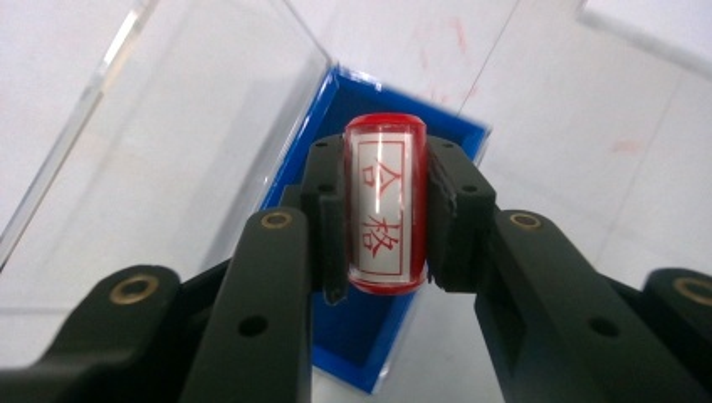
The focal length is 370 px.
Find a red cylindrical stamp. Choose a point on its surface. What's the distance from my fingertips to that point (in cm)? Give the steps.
Where the fingertips would meet: pixel (372, 185), depth ≈ 10.8 cm
Red cylindrical stamp: pixel (383, 141), depth ≈ 9.5 cm
Ahead = object depth − fingertip depth = 9.5 − 10.8 = -1.3 cm
Right of the fingertips ≈ 0.3 cm
Down from the fingertips ≈ -1.1 cm
Straight-line distance = √(ahead² + right² + down²) = √((-1.3)² + 0.3² + (-1.1)²) = 1.7 cm
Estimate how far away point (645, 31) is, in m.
0.19
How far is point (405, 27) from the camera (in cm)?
19.8
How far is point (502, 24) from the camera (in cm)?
19.5
